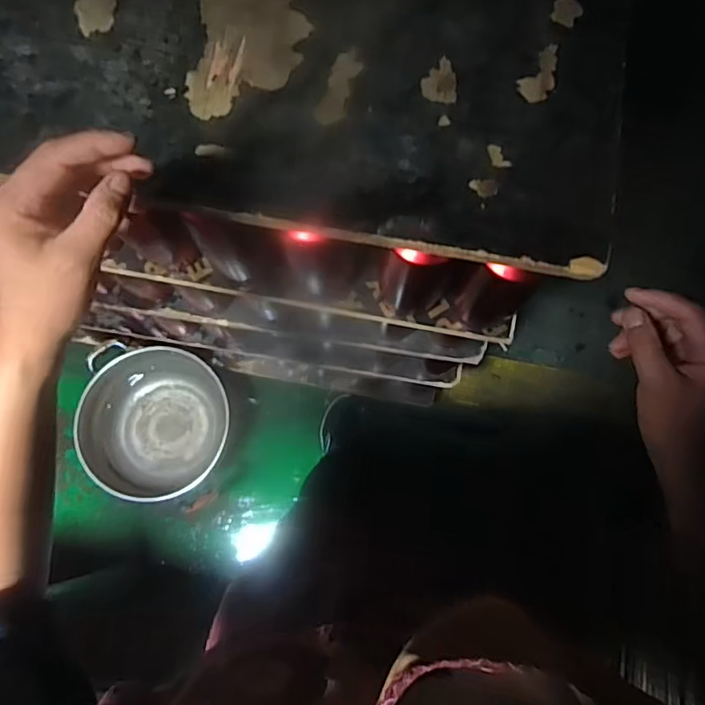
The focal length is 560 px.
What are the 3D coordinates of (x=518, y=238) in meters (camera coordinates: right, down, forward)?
(0.136, -0.093, 0.457)

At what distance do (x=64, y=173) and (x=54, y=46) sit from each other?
28.4 centimetres

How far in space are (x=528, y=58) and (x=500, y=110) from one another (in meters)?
0.061

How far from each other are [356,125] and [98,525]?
1.226m

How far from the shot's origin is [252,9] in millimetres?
510

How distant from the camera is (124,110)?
48.7 cm

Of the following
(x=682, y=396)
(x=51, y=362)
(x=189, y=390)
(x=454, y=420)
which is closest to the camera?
(x=51, y=362)

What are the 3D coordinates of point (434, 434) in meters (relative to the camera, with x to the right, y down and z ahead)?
(0.235, 0.235, 1.599)

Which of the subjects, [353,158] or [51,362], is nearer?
[51,362]

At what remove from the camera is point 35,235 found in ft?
1.014

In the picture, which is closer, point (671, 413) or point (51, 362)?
point (51, 362)

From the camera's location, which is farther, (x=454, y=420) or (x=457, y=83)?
(x=454, y=420)

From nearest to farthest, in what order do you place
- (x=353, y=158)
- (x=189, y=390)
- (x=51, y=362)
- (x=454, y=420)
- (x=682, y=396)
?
(x=51, y=362)
(x=682, y=396)
(x=353, y=158)
(x=189, y=390)
(x=454, y=420)

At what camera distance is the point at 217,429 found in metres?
1.336

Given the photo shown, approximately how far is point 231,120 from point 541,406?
1.210m

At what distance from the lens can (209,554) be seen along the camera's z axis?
1347mm

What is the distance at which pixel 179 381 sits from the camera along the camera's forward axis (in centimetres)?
136.7

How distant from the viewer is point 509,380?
1463 mm

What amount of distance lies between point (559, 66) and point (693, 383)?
300mm

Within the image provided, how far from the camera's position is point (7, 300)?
32.1 centimetres

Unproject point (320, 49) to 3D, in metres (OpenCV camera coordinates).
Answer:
(-0.029, -0.270, 0.499)

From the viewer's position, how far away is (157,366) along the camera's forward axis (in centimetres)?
132.5

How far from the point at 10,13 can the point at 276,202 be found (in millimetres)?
317
